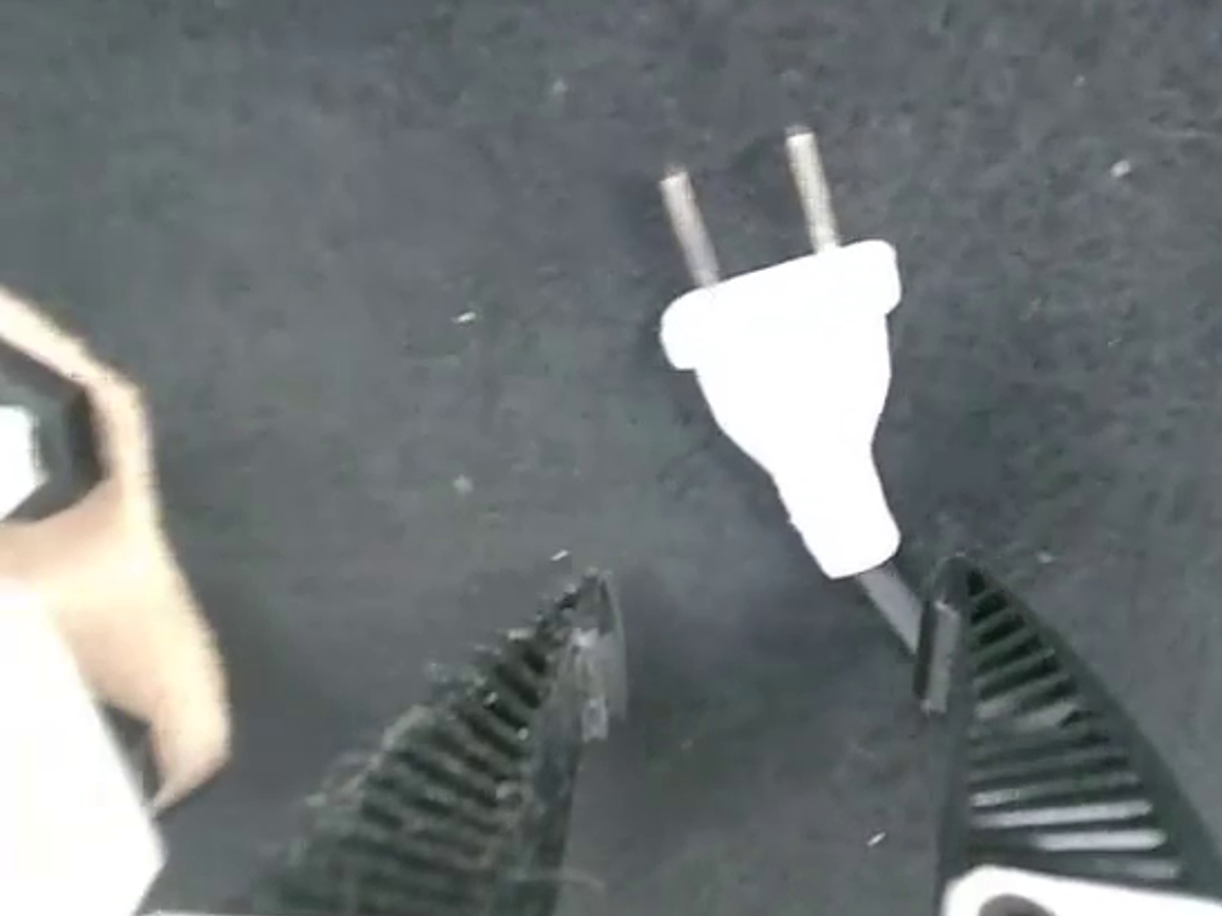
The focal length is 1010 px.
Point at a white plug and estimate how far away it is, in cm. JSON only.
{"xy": [787, 387], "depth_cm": 11.4}
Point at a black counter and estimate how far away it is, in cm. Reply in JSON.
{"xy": [1165, 153], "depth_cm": 10.8}
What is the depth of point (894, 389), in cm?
12.0
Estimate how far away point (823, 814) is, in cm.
15.2
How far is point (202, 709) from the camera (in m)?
0.138
